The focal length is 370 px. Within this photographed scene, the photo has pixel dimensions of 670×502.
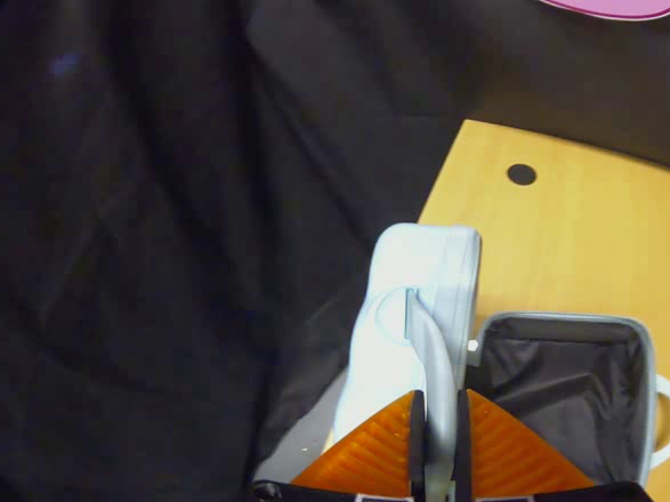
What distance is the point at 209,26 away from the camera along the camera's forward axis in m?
0.587

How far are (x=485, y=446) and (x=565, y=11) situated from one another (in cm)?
58.9

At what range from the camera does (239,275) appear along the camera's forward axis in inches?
35.29

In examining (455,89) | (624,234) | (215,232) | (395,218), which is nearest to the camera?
(624,234)

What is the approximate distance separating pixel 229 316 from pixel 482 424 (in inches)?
34.11

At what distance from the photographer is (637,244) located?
0.421m

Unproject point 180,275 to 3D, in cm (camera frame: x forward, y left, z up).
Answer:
(74.8, 34.1, -5.7)

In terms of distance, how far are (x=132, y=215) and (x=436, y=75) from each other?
0.635m

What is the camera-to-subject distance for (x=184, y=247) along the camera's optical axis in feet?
2.438

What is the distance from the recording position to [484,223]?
523mm

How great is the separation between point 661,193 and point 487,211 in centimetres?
34.7

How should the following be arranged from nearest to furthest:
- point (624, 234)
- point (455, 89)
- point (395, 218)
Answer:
point (624, 234) < point (455, 89) < point (395, 218)

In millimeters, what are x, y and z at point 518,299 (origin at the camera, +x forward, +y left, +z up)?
(439, -243, -76)

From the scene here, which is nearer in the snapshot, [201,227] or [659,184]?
[659,184]

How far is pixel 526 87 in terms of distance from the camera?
1.697ft

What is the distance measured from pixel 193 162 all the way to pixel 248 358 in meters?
0.596

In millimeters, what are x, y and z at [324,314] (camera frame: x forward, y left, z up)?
(1196, 40, -235)

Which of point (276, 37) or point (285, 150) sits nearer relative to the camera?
point (276, 37)

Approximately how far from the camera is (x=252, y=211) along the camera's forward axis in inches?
34.56

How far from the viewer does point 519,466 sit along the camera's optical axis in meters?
0.072

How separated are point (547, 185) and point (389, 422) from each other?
22.72 inches

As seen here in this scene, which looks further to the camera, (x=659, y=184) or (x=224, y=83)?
(x=224, y=83)

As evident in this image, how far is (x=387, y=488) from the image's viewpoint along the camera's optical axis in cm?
7.2
